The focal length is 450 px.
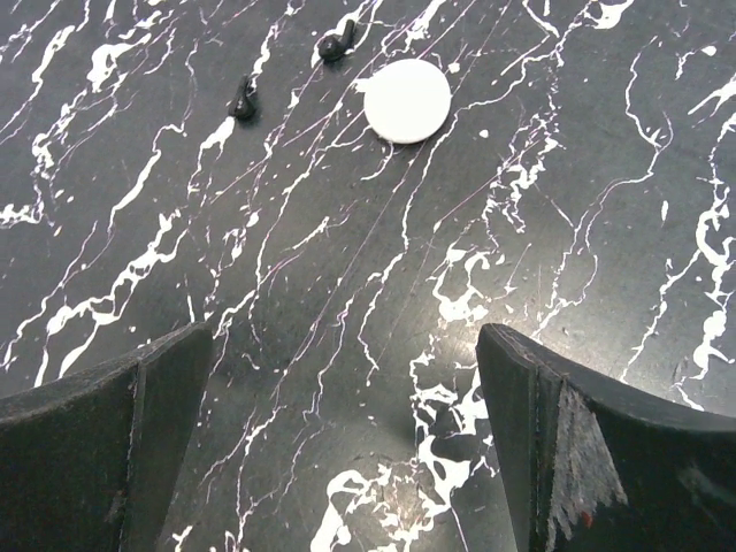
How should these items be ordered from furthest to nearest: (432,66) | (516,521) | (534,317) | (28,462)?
(432,66), (534,317), (516,521), (28,462)

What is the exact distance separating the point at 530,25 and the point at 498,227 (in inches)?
5.05

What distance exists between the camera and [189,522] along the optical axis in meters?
0.247

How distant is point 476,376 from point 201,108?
249mm

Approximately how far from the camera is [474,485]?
0.724 feet

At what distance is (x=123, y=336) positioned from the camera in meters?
0.281

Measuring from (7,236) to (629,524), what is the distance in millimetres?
395

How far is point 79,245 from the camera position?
0.995 ft

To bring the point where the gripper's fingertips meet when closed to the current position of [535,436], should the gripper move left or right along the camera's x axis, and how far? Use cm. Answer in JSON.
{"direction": "right", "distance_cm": 4.6}

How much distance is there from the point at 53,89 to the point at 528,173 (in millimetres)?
352

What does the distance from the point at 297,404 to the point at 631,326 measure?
17.7cm

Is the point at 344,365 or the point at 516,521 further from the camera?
the point at 344,365

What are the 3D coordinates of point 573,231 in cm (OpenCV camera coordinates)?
(10.8, -2.6, 23.7)

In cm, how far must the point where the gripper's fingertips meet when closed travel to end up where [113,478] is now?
7.8

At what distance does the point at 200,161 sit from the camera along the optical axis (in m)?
0.297

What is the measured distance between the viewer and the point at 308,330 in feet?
0.840

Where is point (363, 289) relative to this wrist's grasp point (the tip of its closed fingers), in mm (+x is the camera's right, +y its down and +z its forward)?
(5, -12, 105)

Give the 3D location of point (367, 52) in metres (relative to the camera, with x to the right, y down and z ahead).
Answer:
(-0.001, -0.146, 0.288)

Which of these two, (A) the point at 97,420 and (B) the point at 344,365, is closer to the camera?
(A) the point at 97,420

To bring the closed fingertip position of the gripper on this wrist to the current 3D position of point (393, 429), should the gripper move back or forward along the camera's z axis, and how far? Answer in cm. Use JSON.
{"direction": "forward", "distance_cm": 8.5}

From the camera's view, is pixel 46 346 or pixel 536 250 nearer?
pixel 536 250

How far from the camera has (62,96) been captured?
0.337m

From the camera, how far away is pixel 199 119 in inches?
12.00

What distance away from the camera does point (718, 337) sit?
0.212 metres

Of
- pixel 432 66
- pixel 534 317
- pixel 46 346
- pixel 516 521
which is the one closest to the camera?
pixel 516 521

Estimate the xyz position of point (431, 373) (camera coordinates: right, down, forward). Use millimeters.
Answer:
(33, 49, 237)

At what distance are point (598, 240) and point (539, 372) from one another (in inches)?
6.36
